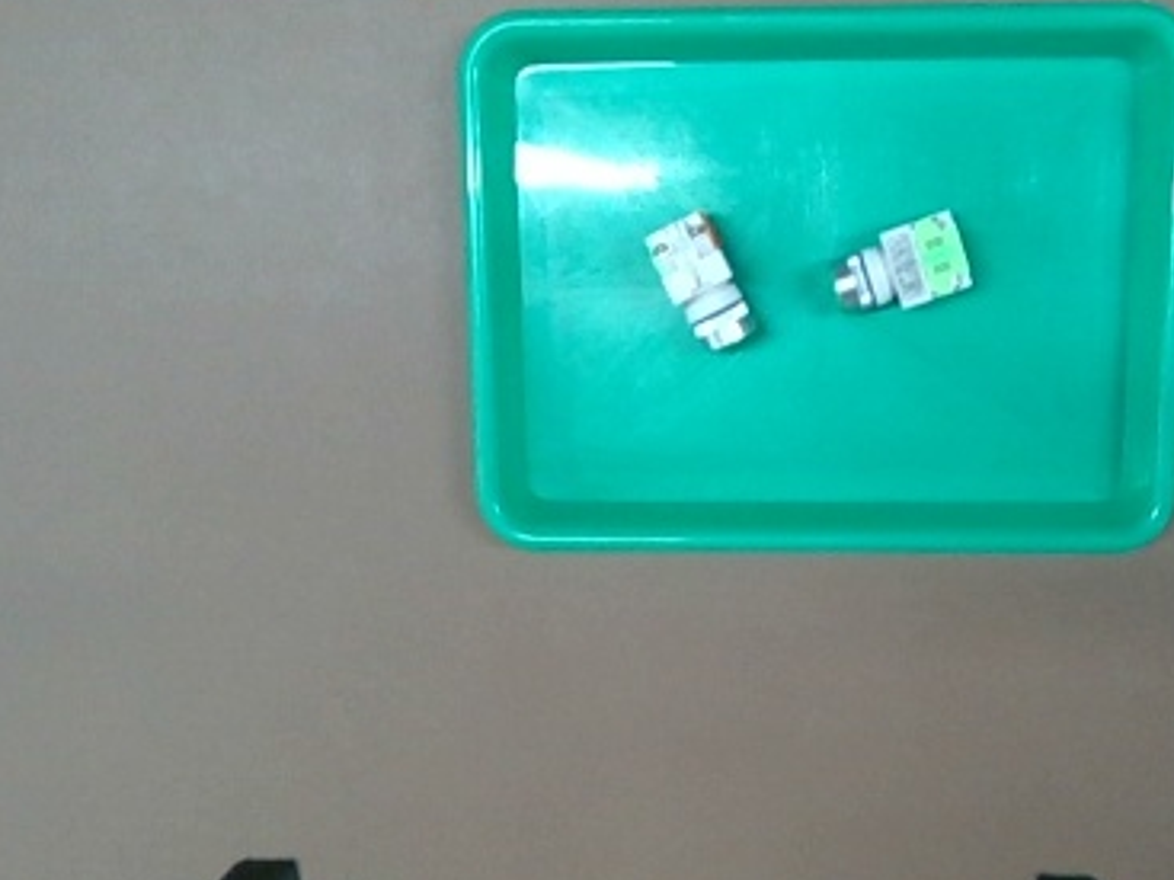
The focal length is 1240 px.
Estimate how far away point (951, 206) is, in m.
0.59
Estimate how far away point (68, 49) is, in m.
0.59
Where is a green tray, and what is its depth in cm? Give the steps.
Location: (1009, 414)
Opposite edges: (830, 11), (830, 548)
Apparent span = 548 − 11 = 537 px
Physical span ≈ 24.9 cm
Distance = focal length × physical span ÷ apparent span = 1240 × 24.9 ÷ 537 = 57.5 cm
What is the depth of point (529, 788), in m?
0.65
